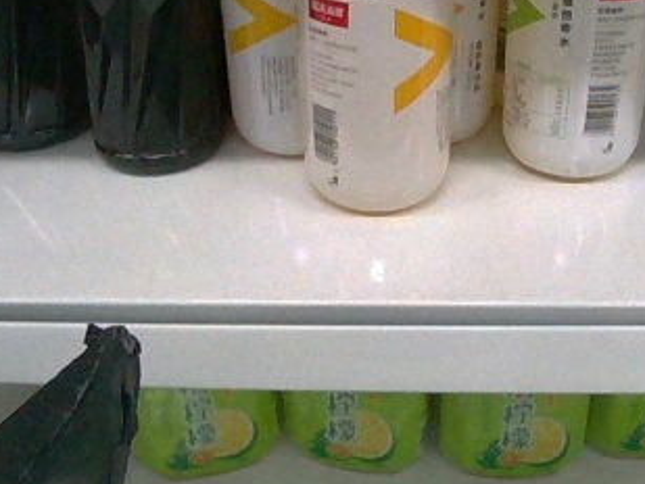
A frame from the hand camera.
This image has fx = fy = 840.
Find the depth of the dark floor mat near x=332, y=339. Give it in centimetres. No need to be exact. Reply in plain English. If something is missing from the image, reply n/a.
n/a
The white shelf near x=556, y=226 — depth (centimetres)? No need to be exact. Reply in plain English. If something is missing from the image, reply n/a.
The depth is 36 cm.
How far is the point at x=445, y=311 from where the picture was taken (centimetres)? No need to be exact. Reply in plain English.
32 cm from the camera.
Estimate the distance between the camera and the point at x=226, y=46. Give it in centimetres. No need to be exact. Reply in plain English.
About 39 cm from the camera.
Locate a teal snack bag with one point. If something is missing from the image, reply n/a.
n/a
